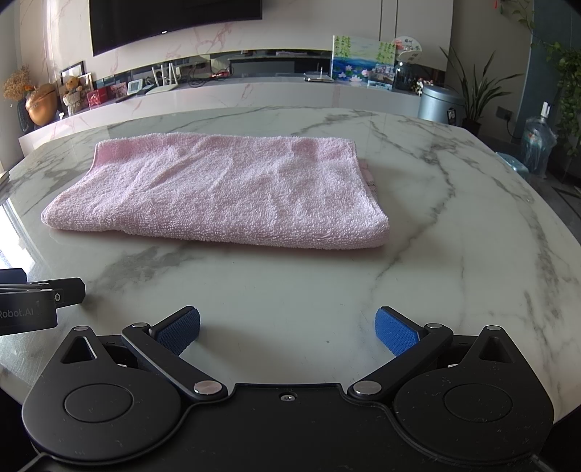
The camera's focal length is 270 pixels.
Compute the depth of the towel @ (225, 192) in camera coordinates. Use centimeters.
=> Around 20.3 centimeters.
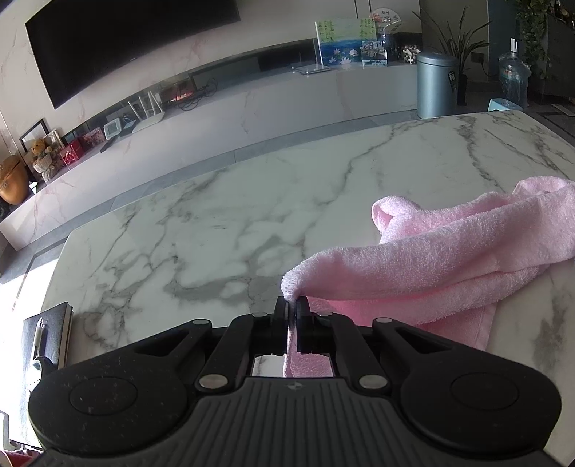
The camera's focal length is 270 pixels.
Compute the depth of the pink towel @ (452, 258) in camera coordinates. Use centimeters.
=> Around 17.5 centimeters.
